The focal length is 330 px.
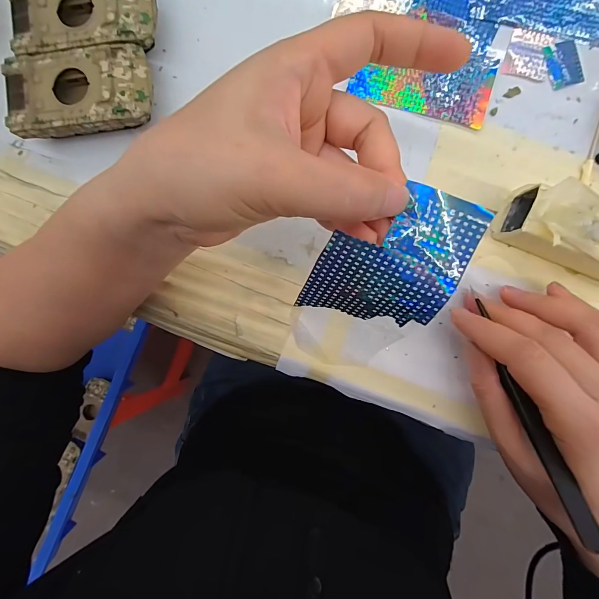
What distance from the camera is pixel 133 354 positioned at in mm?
476

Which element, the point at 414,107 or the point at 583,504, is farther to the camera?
the point at 414,107

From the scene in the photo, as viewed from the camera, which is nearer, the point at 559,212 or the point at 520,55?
the point at 559,212

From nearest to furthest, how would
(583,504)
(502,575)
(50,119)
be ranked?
1. (583,504)
2. (50,119)
3. (502,575)

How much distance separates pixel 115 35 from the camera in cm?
20.3

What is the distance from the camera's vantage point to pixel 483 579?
0.405 m

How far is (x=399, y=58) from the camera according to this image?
134 millimetres

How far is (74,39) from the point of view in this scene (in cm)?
20.5

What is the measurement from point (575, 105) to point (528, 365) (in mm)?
180

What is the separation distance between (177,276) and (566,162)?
269 mm

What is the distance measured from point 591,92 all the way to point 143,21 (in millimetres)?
297

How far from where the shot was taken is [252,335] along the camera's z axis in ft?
0.751

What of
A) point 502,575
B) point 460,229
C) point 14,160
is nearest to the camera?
point 460,229

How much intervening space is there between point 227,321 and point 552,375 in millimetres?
181

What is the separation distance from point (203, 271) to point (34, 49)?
185 millimetres

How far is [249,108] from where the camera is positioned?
0.113 meters

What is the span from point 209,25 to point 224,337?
0.223 metres

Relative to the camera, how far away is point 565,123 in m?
0.217

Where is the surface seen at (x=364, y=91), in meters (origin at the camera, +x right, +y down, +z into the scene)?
(0.044, -0.144, 0.221)

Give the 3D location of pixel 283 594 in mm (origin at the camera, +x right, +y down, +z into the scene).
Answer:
(-9, 157, 190)

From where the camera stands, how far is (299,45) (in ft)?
0.383

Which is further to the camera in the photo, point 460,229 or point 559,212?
point 559,212

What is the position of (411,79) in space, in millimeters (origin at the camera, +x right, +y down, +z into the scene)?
(75, -150, 218)
